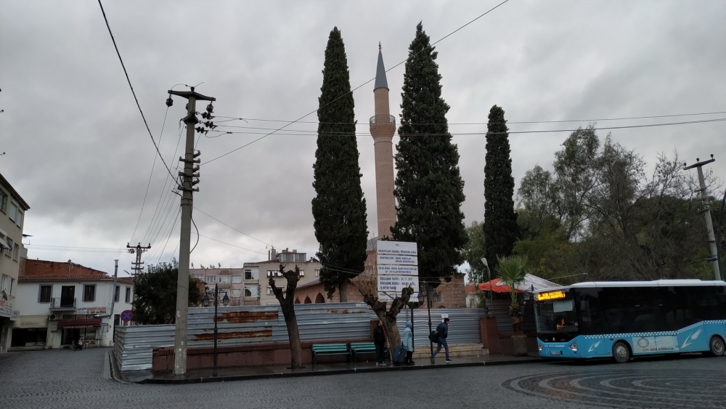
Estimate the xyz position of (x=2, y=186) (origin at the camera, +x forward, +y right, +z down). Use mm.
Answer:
(32531, -22422, -1129)

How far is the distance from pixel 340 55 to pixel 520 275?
16360 mm

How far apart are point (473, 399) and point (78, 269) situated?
5714 centimetres

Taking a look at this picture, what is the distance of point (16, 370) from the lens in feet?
65.2

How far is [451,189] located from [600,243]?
905 centimetres

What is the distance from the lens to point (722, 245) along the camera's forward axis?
1457 inches

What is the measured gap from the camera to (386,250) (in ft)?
68.3

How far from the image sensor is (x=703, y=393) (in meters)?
9.83

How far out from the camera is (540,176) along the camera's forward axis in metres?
42.5

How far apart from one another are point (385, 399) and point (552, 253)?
2600 cm

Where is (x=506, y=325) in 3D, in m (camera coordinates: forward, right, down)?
(23.73, 6.51, 5.47)

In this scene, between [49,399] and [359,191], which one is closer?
[49,399]

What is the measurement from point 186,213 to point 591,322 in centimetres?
1397

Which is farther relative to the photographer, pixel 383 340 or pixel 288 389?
pixel 383 340

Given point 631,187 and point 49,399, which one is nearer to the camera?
point 49,399

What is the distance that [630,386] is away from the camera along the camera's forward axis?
11242mm

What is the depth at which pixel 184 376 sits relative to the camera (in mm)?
15492

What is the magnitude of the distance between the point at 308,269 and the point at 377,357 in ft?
174

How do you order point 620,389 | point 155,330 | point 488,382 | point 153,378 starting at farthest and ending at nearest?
1. point 155,330
2. point 153,378
3. point 488,382
4. point 620,389

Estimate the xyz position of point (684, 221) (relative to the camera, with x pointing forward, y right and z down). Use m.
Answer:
(26.86, 16.50, 0.89)

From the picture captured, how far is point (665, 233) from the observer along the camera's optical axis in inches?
1148

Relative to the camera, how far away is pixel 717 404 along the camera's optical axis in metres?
8.52

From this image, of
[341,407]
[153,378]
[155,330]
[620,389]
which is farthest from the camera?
[155,330]
